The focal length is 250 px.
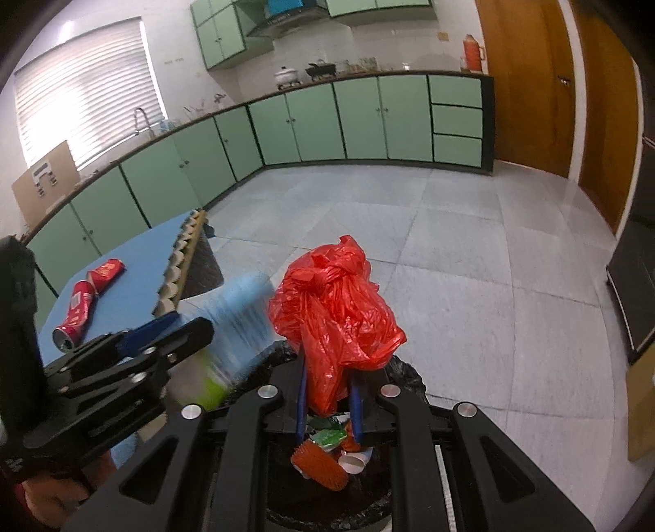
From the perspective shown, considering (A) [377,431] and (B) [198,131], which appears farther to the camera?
(B) [198,131]

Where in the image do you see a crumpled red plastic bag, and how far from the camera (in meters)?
(335,310), 0.105 meters

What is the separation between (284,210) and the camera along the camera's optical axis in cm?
153.4

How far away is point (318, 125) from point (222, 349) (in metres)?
2.12

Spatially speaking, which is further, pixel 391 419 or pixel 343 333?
pixel 343 333

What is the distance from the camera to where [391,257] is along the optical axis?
1022 mm

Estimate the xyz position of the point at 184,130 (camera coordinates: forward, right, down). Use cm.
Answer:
(145.4, -110.4, -113.7)

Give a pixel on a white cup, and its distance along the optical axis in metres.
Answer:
[352, 461], 0.409 metres

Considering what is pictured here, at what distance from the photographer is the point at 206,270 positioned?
1.955ft

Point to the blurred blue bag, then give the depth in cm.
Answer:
[240, 316], 14.8 cm

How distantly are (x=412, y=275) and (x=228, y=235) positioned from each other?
3.646 ft

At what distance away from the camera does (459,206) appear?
121.7 cm

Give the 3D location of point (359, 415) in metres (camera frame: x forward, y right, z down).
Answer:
(0.072, 0.010, 0.044)

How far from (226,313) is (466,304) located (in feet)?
2.70

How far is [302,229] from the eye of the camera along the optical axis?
4.301 feet

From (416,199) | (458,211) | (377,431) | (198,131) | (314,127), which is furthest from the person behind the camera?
(314,127)

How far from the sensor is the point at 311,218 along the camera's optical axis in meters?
1.38

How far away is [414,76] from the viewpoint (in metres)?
1.21

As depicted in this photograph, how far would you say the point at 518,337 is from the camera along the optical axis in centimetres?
62.5

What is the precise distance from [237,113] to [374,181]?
4.819 feet
